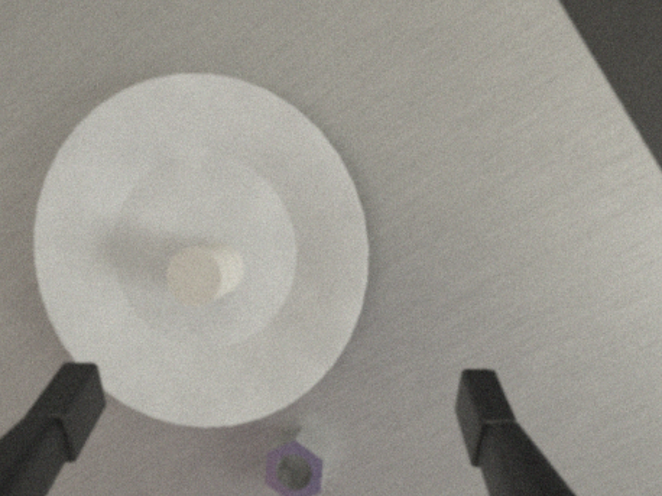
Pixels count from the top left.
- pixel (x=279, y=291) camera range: 34 centimeters
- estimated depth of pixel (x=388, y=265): 33 centimeters
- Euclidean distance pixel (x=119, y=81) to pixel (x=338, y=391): 27 centimeters
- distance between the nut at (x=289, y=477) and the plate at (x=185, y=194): 21 centimeters
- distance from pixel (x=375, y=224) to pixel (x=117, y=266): 19 centimeters
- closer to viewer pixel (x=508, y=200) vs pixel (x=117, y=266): pixel (x=508, y=200)
